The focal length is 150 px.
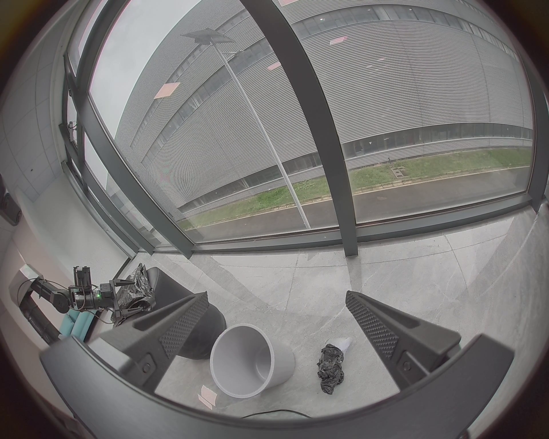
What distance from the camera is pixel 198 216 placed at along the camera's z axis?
1.08 metres

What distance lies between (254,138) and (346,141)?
37.0cm

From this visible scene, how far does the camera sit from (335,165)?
1.420 feet

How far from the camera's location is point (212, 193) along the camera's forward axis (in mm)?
865

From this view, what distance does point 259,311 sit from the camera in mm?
672

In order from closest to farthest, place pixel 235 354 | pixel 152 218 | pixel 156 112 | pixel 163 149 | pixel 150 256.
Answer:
pixel 235 354 → pixel 156 112 → pixel 163 149 → pixel 152 218 → pixel 150 256

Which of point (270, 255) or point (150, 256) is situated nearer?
point (270, 255)

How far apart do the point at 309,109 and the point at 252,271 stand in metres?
0.87

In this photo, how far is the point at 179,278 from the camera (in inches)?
47.81

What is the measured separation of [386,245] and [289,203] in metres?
0.54

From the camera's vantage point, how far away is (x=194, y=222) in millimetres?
1151

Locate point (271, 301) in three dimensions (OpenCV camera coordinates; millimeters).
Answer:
(-8, 408, 691)

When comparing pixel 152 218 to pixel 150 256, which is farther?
pixel 150 256

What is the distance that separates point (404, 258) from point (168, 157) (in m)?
1.38

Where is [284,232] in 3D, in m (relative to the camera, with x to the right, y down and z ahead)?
(0.074, 0.081, 0.947)

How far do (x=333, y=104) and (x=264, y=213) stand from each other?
0.64m

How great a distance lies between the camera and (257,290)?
77.4cm

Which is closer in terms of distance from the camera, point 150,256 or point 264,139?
point 264,139

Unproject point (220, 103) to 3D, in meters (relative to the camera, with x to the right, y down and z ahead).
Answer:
(-0.218, -0.482, 0.495)

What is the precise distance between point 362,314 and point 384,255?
708 mm

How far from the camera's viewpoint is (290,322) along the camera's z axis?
22.39 inches

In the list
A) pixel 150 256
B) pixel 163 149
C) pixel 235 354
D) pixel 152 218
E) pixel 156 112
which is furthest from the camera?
pixel 150 256

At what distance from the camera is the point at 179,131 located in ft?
2.02
